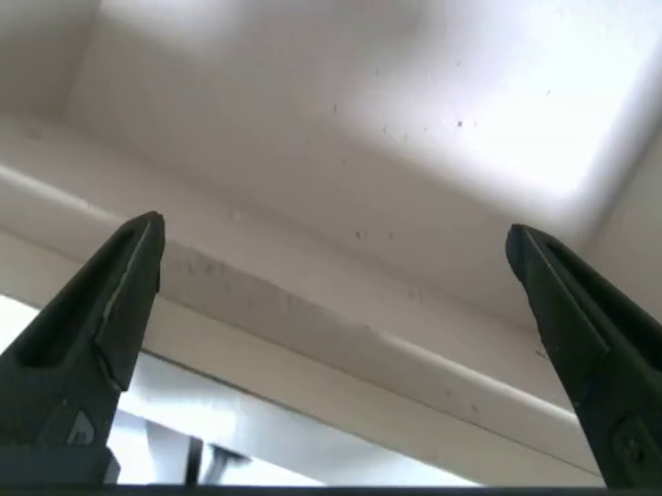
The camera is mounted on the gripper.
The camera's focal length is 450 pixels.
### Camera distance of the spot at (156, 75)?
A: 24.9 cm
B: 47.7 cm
A

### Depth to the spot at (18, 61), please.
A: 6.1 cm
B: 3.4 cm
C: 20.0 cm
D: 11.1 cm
C

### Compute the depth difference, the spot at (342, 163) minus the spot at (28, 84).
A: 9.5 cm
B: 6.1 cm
B

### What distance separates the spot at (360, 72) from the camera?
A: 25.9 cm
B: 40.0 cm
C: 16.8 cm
A

